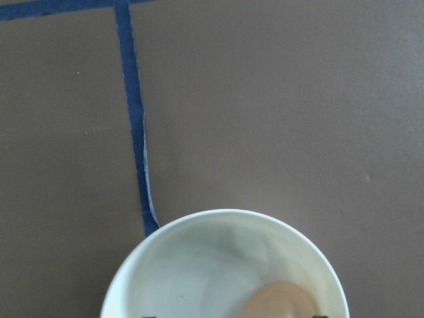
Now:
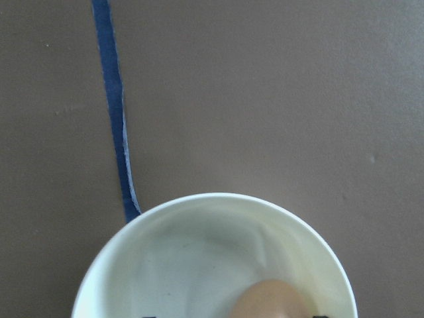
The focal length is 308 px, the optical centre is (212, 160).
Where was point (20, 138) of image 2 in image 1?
[52, 155]
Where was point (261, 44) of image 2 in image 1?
[268, 73]
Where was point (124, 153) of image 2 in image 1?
[144, 169]
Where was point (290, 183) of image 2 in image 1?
[292, 199]
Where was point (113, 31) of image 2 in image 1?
[136, 61]
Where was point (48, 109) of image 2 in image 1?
[77, 130]
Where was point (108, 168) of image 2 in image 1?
[129, 183]
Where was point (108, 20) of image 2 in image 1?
[132, 51]
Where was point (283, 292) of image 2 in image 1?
[285, 297]
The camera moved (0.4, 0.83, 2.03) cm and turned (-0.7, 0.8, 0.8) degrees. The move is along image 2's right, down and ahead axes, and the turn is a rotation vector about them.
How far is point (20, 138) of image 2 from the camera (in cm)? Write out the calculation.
In image 1: (52, 155)
Lens distortion: small
Corrected for the turn = (52, 155) rotated by (0.7, -0.8, -0.8) degrees = (46, 153)
Parallax in x = 46 - 20 = 26 px
Pixels from centre = 46 - 212 = -166 px
Depth = (focal length * move right - pixels from centre * move ahead) / parallax = (308 * 0.4 - (-166) * 2.03) / 26 = (123.2 - (-336.98)) / 26 = 460.18 / 26 = 17.7 cm
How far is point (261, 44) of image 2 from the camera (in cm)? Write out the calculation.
In image 1: (268, 73)
Lens distortion: small
Corrected for the turn = (268, 73) rotated by (0.7, -0.8, -0.8) degrees = (263, 68)
Parallax in y = 68 - 44 = 24 px
Pixels from centre = 68 - 160 = -92 px
Depth = (focal length * move down - pixels from centre * move ahead) / parallax = (308 * 0.83 - (-92) * 2.03) / 24 = (255.64 - (-186.76)) / 24 = 442.4 / 24 = 18.4 cm
